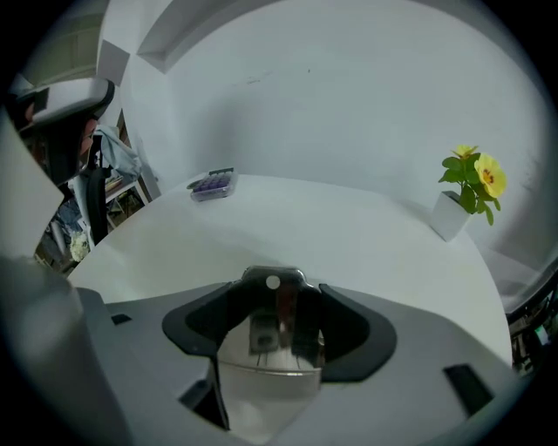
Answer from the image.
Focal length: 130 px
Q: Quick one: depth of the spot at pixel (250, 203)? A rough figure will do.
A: 239 mm
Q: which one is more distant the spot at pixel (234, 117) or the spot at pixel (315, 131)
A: The spot at pixel (234, 117)
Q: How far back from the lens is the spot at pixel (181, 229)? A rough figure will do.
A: 186 mm
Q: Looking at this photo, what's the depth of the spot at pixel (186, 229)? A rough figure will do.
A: 185 mm
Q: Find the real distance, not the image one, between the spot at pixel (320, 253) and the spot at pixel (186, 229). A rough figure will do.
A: 203 mm
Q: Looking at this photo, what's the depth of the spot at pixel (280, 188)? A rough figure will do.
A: 285 mm
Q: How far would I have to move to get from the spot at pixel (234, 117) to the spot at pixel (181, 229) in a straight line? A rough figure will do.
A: 426 mm
